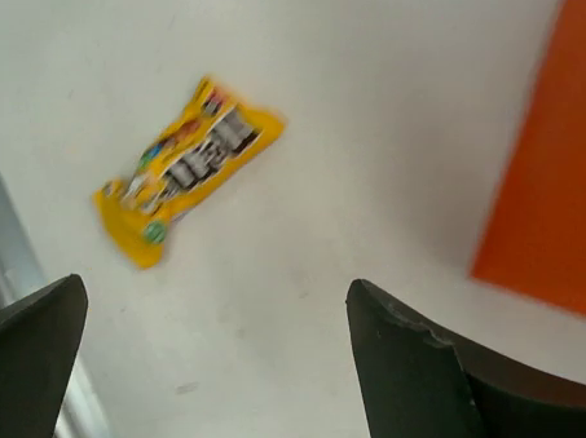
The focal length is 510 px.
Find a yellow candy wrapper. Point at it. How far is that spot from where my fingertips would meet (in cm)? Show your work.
Where the fingertips would meet: at (215, 290), depth: about 14.9 cm
Yellow candy wrapper: at (220, 132), depth: about 32.2 cm
Forward = object depth - fingertip depth = 32.2 - 14.9 = 17.3 cm
Right of the fingertips: about -0.4 cm
Down from the fingertips: about -8.1 cm
Straight-line distance = sqrt(forward^2 + right^2 + down^2) = sqrt(17.3^2 + (-0.4)^2 + (-8.1)^2) = 19.1 cm
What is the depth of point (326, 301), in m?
0.336
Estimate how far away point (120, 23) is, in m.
0.355
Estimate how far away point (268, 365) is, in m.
0.336
